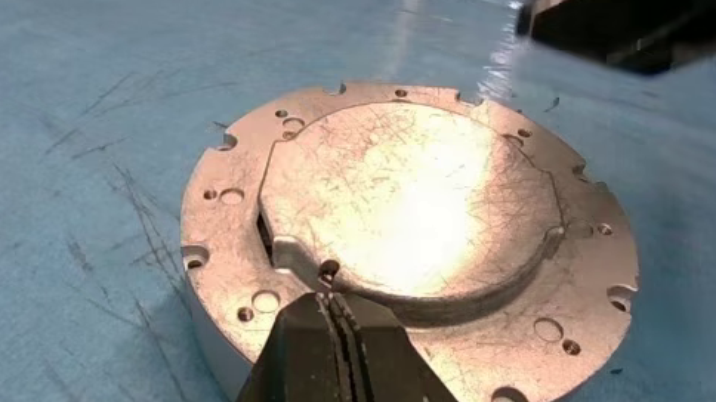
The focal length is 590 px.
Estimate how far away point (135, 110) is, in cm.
22.1
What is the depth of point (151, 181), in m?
0.188
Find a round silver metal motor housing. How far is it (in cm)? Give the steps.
Position in the image: (441, 207)
Edges: (183, 209), (631, 306)
Apparent size = sqrt((631 - 183)**2 + (306 - 209)**2) = 458 px
True size ~ 9.2 cm
Distance = focal length * true size / apparent size = 590 * 9.2 / 458 = 11.9 cm
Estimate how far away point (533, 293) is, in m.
0.114
